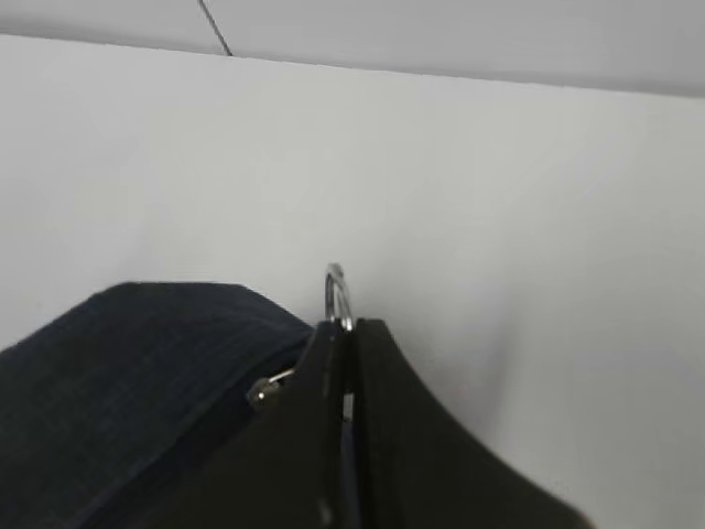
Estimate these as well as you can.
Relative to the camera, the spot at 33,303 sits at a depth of 0.417 m.
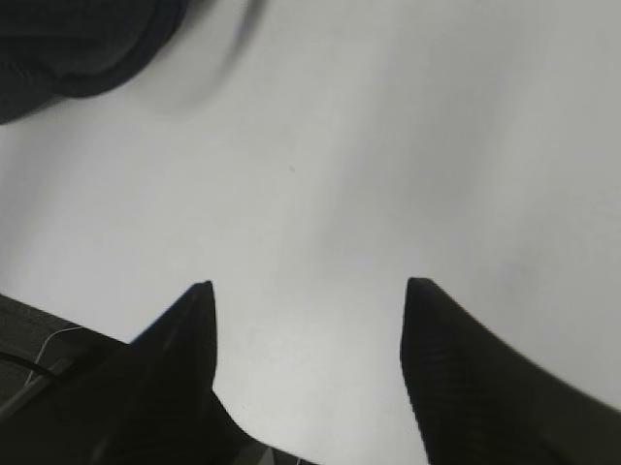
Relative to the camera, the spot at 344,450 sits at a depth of 0.283 m.
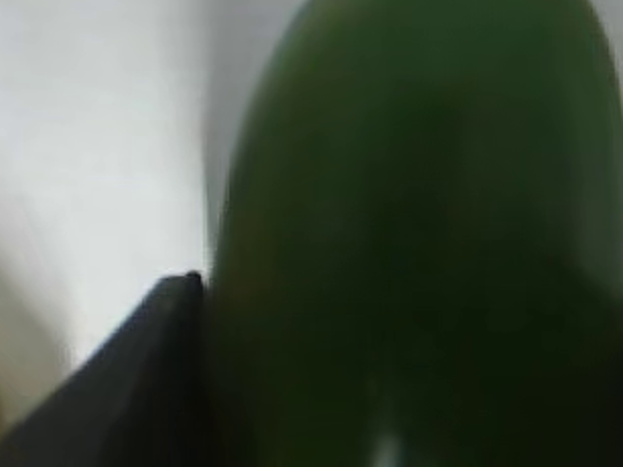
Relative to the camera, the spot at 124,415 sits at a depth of 0.089 m.
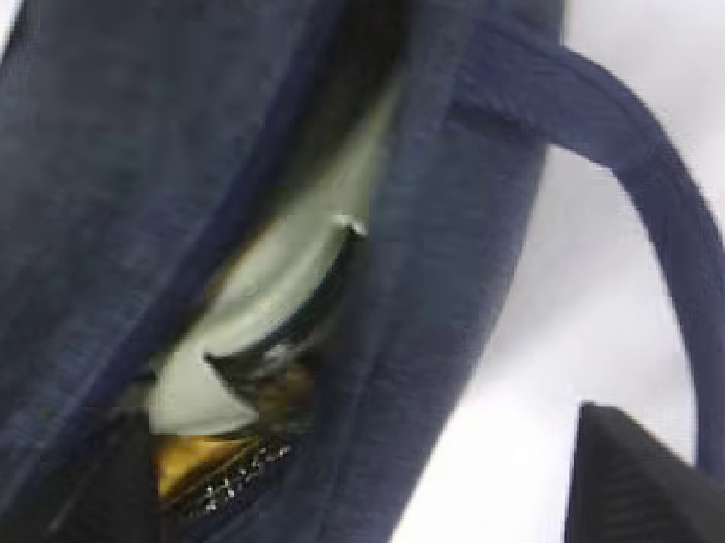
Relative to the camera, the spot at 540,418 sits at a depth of 0.305 m.
